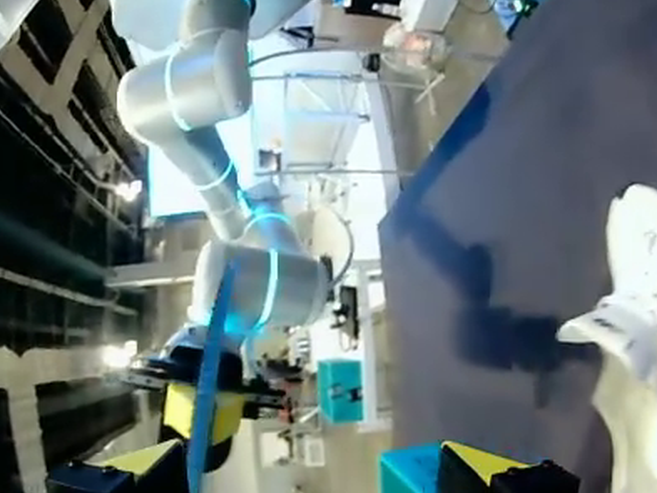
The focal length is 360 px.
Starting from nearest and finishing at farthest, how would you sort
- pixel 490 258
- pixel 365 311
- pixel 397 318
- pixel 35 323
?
pixel 490 258
pixel 397 318
pixel 365 311
pixel 35 323

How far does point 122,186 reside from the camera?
6574 millimetres

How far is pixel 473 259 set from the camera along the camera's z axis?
0.58m

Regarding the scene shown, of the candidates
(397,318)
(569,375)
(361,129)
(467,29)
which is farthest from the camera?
(361,129)

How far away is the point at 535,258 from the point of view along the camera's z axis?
1.396ft

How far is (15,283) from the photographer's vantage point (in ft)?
12.15

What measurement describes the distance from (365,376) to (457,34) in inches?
80.13

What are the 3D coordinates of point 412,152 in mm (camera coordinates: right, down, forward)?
(642, -743, 2641)

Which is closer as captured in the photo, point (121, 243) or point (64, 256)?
point (64, 256)

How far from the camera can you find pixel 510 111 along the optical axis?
1.497 feet

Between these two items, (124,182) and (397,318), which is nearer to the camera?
(397,318)

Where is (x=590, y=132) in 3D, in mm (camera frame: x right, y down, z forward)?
(296, -147, 309)

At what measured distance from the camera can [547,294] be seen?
1.306ft

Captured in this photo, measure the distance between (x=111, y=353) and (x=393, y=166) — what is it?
642.4 cm

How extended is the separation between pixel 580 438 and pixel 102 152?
7712mm

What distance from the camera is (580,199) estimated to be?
1.110ft

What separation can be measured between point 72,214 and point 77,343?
7.641 feet

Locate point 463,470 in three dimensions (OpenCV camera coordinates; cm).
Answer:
(3.8, 5.9, 7.7)

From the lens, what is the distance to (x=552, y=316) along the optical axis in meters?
0.39

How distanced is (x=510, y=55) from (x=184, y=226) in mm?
7339

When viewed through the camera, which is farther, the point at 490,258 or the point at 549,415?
the point at 490,258

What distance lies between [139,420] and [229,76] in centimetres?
832.2

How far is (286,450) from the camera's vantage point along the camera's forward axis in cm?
665.6
